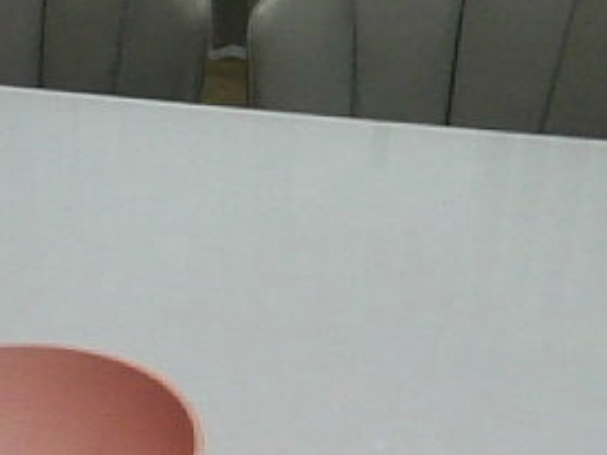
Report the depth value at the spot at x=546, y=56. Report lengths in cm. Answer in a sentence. Relative to the camera, the spot at x=546, y=56 sits at a depth of 127.0 cm.
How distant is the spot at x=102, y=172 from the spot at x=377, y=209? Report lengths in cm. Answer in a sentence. The spot at x=377, y=209 and the spot at x=102, y=172 sit about 19.5 cm from each other.
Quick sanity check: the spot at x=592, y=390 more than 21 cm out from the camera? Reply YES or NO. YES
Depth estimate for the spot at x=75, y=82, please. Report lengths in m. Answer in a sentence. The range from the camera to the spot at x=75, y=82 is 1.398 m.
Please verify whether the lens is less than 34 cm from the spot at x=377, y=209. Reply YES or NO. NO
